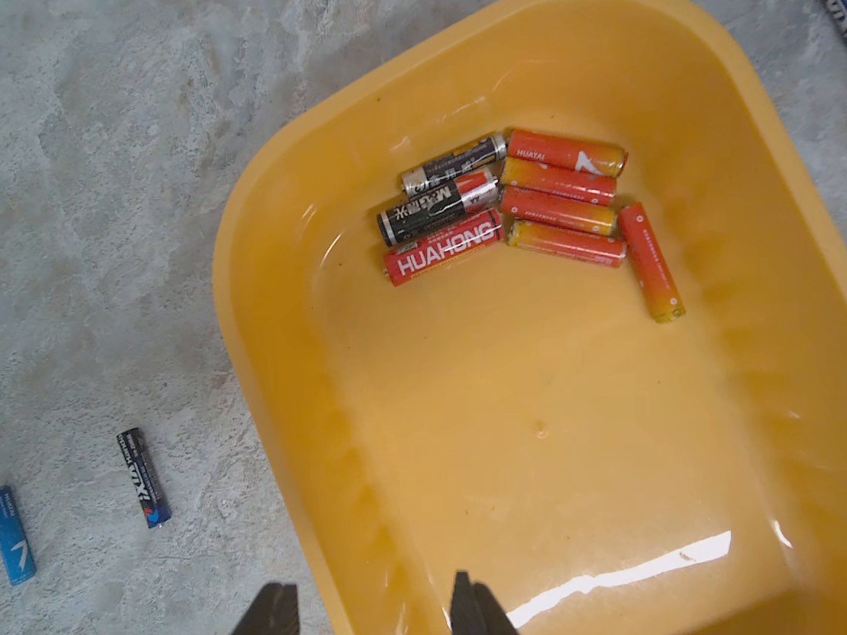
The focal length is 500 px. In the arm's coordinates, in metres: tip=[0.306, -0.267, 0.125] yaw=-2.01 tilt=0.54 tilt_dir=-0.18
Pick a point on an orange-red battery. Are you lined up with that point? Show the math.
Orange-red battery: pixel (587, 188)
Where the gripper would land: (422, 458)
Error right in the picture ≈ 0.064 m
Error up in the picture ≈ 0.099 m
Picture right, in the arm's axes = (cos(yaw), sin(yaw)) = (cos(-2.01), sin(-2.01)) = (-0.425, -0.905)
Picture up, in the arm's axes = (-sin(yaw), cos(yaw)) = (0.905, -0.425)
Move = error right · picture right + error up · picture up = 0.064 · (-0.425, -0.905) + 0.099 · (0.905, -0.425) = (0.062, -0.100) m
New position = tip + move = (0.306, -0.267) + (0.062, -0.100) = (0.368, -0.367) m
Distance to move = √(0.062² + (-0.100)²) = 0.118 m
Lined up (within 0.02 m)? 0.118 ≥ 0.02, so no
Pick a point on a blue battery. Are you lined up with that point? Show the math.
Blue battery: pixel (11, 535)
Where the gripper would land: (422, 458)
Error right in the picture ≈ -0.192 m
Error up in the picture ≈ -0.039 m
Picture right, in the arm's axes = (cos(yaw), sin(yaw)) = (cos(-2.01), sin(-2.01)) = (-0.425, -0.905)
Picture up, in the arm's axes = (-sin(yaw), cos(yaw)) = (0.905, -0.425)
Move = error right · picture right + error up · picture up = -0.192 · (-0.425, -0.905) + (-0.039) · (0.905, -0.425) = (0.046, 0.190) m
New position = tip + move = (0.306, -0.267) + (0.046, 0.190) = (0.352, -0.077) m
Distance to move = √(0.046² + 0.190²) = 0.195 m
Lined up (within 0.02 m)? 0.195 ≥ 0.02, so no
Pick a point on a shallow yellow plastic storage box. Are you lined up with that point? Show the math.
Shallow yellow plastic storage box: pixel (697, 492)
Where the gripper would land: (422, 458)
Error right in the picture ≈ 0.103 m
Error up in the picture ≈ -0.009 m
Picture right, in the arm's axes = (cos(yaw), sin(yaw)) = (cos(-2.01), sin(-2.01)) = (-0.425, -0.905)
Picture up, in the arm's axes = (-sin(yaw), cos(yaw)) = (0.905, -0.425)
Move = error right · picture right + error up · picture up = 0.103 · (-0.425, -0.905) + (-0.009) · (0.905, -0.425) = (-0.052, -0.089) m
New position = tip + move = (0.306, -0.267) + (-0.052, -0.089) = (0.254, -0.356) m
Distance to move = √((-0.052)² + (-0.089)²) = 0.103 m
Lined up (within 0.02 m)? 0.103 ≥ 0.02, so no
